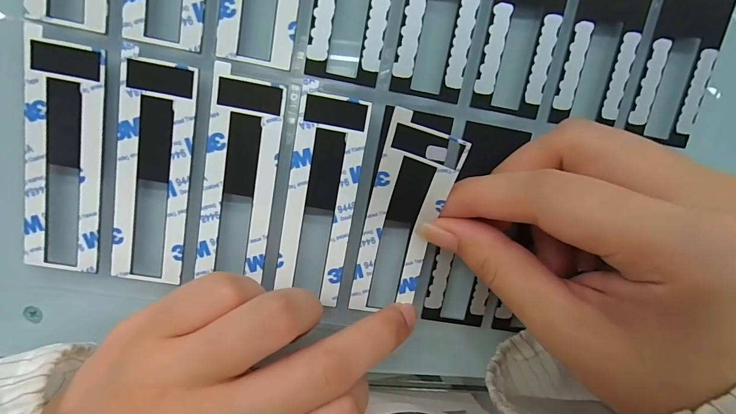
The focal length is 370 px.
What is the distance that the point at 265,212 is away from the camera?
0.152 m

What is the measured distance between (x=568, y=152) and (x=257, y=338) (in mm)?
115

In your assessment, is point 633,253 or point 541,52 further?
point 541,52

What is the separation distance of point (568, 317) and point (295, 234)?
103 millimetres

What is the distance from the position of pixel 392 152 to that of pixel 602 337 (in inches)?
3.48

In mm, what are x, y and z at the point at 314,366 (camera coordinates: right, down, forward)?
(-17, 50, 118)

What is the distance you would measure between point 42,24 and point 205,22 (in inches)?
2.21

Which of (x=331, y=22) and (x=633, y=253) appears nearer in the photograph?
(x=633, y=253)

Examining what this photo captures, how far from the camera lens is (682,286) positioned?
0.094 m

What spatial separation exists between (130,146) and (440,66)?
122 mm

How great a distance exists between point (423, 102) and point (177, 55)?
0.093m

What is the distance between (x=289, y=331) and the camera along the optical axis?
0.365ft

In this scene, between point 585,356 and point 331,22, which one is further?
point 331,22

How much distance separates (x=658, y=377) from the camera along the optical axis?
106 mm

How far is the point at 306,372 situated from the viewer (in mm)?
116

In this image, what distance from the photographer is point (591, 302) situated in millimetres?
118

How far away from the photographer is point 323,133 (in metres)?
0.147

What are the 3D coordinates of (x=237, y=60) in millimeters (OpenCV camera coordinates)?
(-48, -54, 139)

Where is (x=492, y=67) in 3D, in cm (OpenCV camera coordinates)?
(4.8, -5.4, 14.5)

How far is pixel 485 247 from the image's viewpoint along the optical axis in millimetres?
133

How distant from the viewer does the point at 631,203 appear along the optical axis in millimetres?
101
